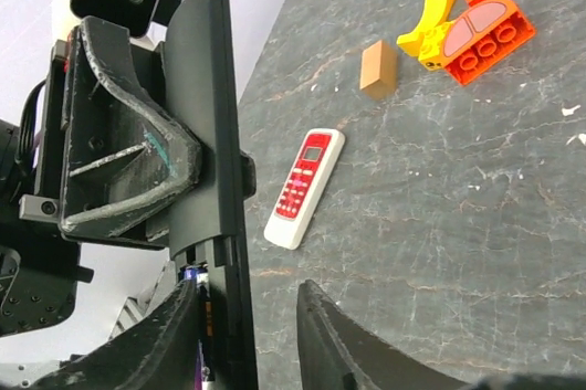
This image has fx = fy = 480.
Prompt: Give the straight-line distance between the remote and the tool tip. Tell me briefly.
Response: The gap from the gripper tips to the remote is around 36.6cm.

